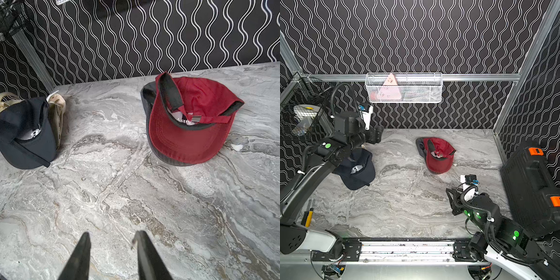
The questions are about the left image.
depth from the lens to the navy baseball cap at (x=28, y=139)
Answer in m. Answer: 0.528
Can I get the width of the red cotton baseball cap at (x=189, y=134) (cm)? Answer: 22.1
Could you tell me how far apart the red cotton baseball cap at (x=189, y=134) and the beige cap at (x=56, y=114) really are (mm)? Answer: 431
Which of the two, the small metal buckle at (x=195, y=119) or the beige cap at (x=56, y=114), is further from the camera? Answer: beige cap
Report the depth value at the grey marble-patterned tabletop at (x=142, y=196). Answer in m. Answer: 0.373
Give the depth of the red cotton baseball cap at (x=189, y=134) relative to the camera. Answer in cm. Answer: 40.0
